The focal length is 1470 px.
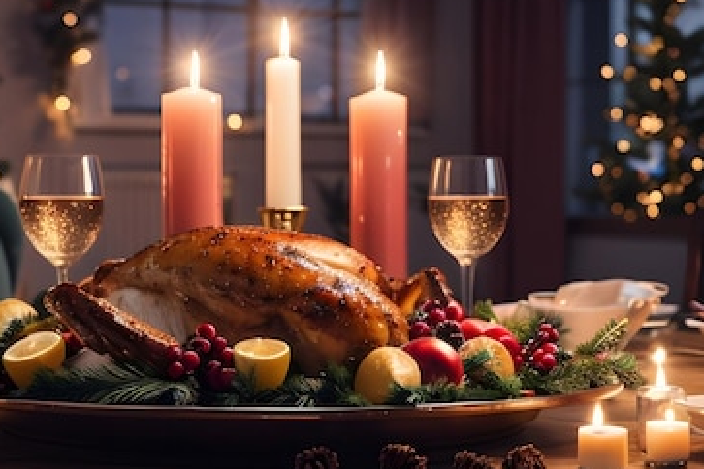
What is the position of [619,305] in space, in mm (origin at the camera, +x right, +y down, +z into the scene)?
(263, 69, 1473)

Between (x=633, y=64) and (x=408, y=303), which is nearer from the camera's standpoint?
(x=408, y=303)

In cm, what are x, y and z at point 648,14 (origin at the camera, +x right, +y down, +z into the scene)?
(129, -96, 647)

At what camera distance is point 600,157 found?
256 inches

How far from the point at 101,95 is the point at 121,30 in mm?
371

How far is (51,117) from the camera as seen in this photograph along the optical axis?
5983 millimetres

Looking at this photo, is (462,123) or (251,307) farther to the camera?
(462,123)

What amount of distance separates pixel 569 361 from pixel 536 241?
5.47 meters

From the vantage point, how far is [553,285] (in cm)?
646

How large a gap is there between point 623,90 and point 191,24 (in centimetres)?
194

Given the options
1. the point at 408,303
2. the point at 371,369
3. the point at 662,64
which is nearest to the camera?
the point at 371,369

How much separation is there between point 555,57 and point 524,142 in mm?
400

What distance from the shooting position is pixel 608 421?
120 cm

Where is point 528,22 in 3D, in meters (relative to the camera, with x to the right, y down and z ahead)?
(0.78, -0.94, 6.55)

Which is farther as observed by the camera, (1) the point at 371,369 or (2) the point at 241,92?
(2) the point at 241,92

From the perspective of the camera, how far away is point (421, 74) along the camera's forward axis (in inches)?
269

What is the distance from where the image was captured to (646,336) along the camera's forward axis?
1909 mm

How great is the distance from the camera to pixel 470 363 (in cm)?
102

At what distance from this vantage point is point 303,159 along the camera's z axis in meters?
6.57

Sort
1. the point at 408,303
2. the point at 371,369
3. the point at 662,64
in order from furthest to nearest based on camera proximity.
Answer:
1. the point at 662,64
2. the point at 408,303
3. the point at 371,369

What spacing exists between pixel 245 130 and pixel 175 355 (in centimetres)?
561

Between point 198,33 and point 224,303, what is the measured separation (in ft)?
18.7

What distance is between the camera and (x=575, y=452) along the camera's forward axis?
3.37 feet
